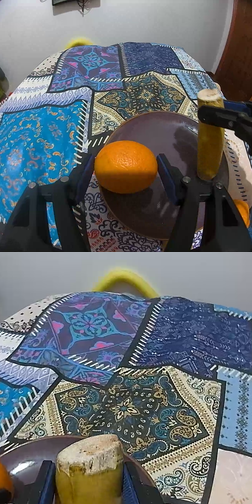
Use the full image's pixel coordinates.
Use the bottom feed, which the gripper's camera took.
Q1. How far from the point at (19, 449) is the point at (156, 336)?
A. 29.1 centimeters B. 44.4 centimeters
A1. A

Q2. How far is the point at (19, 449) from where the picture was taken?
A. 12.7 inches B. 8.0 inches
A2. B

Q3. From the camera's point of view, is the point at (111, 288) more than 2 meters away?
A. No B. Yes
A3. A

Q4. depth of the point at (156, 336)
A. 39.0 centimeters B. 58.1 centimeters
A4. A

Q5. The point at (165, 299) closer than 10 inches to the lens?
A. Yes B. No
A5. B

